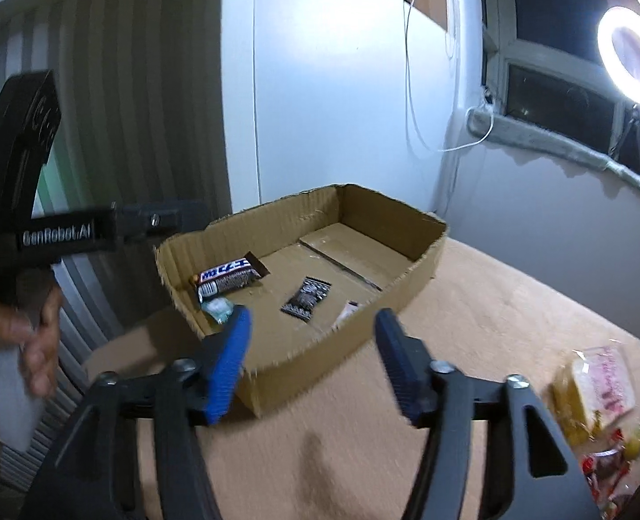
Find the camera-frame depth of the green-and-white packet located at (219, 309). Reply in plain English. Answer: Somewhere near 9.1 inches.
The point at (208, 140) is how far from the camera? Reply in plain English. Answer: About 10.1 inches.
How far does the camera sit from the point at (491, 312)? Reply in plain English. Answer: It's roughly 9.8 inches from the lens.
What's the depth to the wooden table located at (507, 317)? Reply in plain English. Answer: About 9.5 inches.
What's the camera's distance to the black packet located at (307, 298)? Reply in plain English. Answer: Roughly 10.1 inches from the viewpoint.
